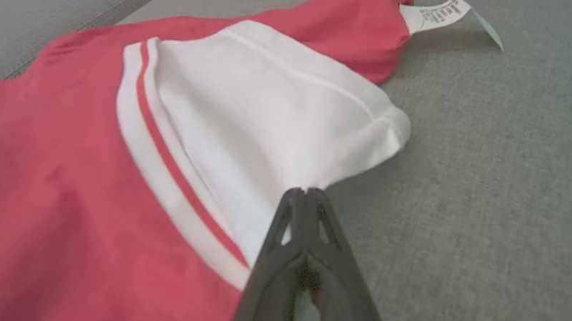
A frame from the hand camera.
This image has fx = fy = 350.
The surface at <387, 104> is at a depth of 0.137m.
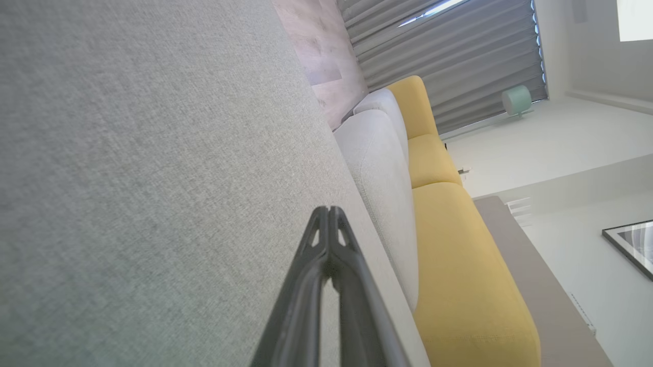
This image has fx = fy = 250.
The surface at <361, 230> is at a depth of 0.364m.
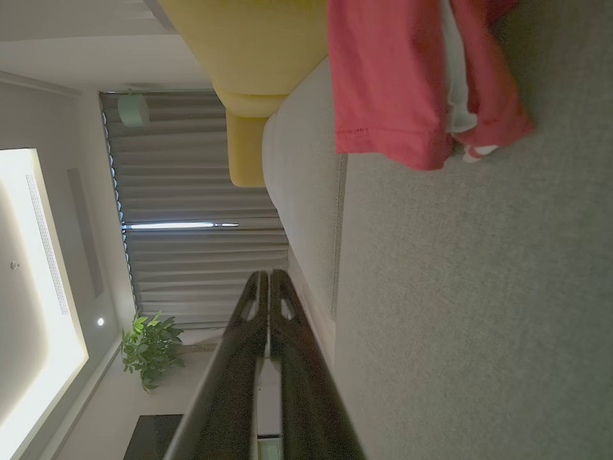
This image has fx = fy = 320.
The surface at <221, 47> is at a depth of 0.698m.
